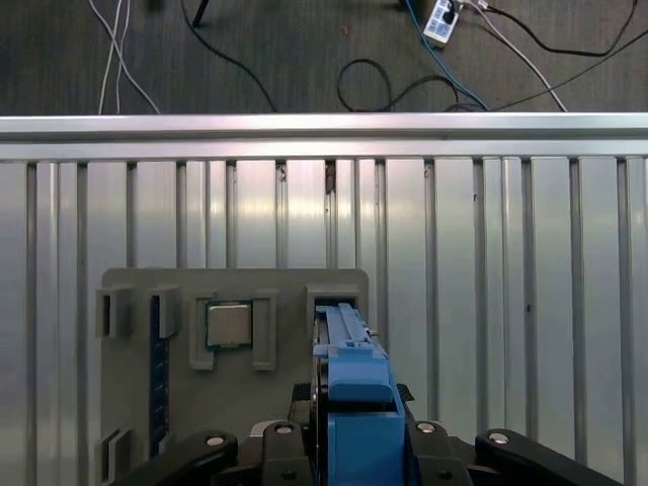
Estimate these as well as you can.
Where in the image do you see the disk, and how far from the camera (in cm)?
not found
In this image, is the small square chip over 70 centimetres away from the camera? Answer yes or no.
no
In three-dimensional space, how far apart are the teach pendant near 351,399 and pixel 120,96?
not visible
